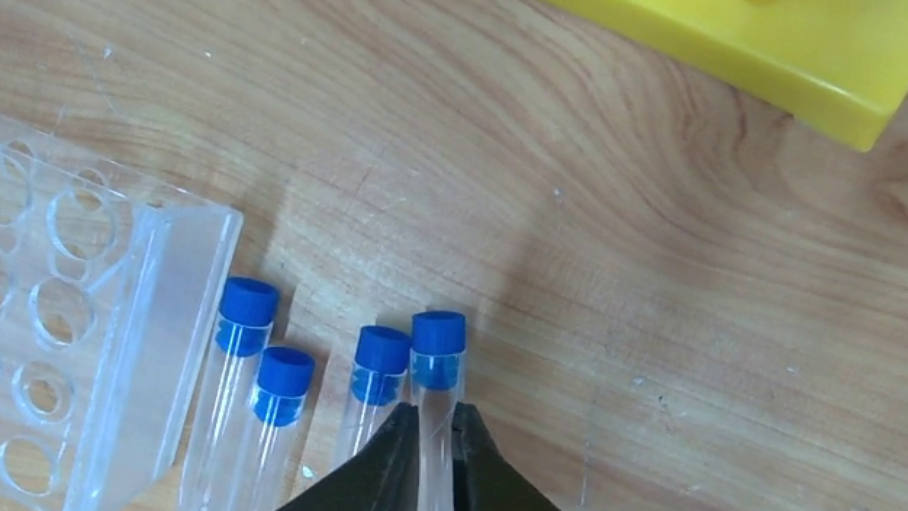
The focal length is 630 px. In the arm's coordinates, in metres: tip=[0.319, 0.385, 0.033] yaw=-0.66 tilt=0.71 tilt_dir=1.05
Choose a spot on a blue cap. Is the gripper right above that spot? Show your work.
Blue cap: at (440, 327)
Where the gripper would land: (443, 409)
Error right in the picture ≈ 0.001 m
Error up in the picture ≈ 0.022 m
Picture right, in the arm's axes = (cos(yaw), sin(yaw)) = (cos(-0.66), sin(-0.66)) = (0.790, -0.613)
Picture up, in the arm's axes = (-sin(yaw), cos(yaw)) = (0.613, 0.790)
Move = error right × picture right + error up × picture up = 0.001 × (0.790, -0.613) + 0.022 × (0.613, 0.790) = (0.014, 0.017) m
Target = tip + move = (0.319, 0.385) + (0.014, 0.017) = (0.333, 0.402) m
Distance to move = √(0.014² + 0.017²) = 0.022 m
Lined up (within 0.02 m)? 0.022 ≥ 0.02, so no
